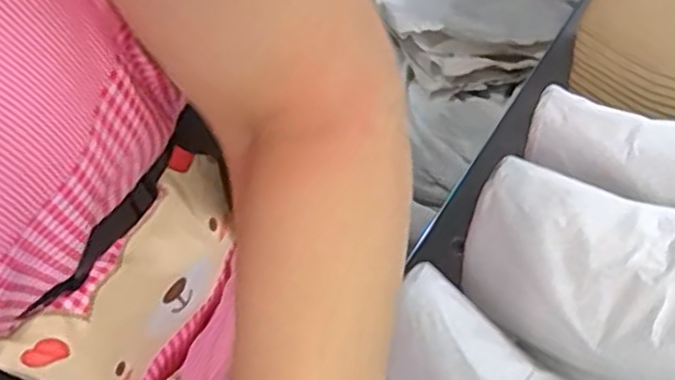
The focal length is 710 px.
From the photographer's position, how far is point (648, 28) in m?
0.49

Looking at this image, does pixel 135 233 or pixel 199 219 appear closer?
pixel 135 233

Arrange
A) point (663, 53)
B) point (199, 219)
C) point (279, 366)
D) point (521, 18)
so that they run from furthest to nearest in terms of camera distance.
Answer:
1. point (521, 18)
2. point (663, 53)
3. point (199, 219)
4. point (279, 366)

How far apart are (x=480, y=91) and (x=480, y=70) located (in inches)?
1.44

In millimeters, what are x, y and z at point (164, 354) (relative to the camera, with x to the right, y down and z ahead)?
(-87, 85, 393)

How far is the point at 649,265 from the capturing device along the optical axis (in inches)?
15.28

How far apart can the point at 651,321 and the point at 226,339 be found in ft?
0.81

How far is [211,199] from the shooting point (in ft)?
1.32

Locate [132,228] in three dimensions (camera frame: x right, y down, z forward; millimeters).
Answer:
(-93, 18, 353)

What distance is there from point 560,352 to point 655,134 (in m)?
0.15

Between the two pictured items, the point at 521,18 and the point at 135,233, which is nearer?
the point at 135,233

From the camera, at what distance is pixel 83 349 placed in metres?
0.34

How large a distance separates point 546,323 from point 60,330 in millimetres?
260

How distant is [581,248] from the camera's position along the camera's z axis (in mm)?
402

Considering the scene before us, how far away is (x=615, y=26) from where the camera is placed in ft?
1.64

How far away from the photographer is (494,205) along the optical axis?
0.43m

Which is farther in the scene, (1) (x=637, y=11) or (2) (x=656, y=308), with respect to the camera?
(1) (x=637, y=11)

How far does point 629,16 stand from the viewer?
0.50 meters

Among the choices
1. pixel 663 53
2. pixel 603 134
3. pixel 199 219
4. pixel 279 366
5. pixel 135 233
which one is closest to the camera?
pixel 279 366

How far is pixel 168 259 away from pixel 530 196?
20.4 cm

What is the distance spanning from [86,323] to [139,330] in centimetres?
3.7

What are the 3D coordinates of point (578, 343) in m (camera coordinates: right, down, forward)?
(0.143, 0.092, 0.409)

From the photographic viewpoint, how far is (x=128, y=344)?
36.4 cm
